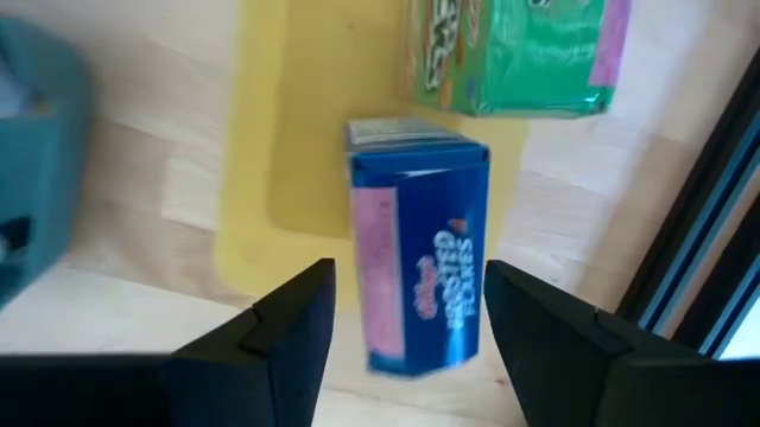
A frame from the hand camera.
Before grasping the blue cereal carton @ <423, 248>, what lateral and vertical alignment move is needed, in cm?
right by 0.2 and up by 0.8

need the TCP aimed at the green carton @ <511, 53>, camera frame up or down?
up

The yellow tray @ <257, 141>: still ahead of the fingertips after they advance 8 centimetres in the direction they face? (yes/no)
yes

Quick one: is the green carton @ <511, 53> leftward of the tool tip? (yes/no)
no

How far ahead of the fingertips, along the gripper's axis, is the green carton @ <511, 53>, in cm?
1.2

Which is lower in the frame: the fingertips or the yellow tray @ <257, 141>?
the fingertips

